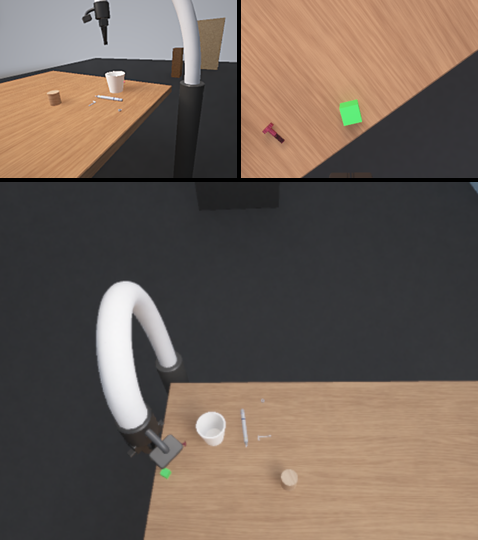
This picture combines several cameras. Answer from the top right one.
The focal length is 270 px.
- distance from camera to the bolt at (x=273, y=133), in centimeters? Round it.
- 29 cm.
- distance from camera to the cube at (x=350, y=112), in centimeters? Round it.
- 28 cm.
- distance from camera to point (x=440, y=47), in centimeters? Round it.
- 29 cm.
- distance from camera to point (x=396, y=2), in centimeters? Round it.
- 28 cm.
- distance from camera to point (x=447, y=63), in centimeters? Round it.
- 29 cm.
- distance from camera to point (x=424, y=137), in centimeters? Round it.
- 99 cm.
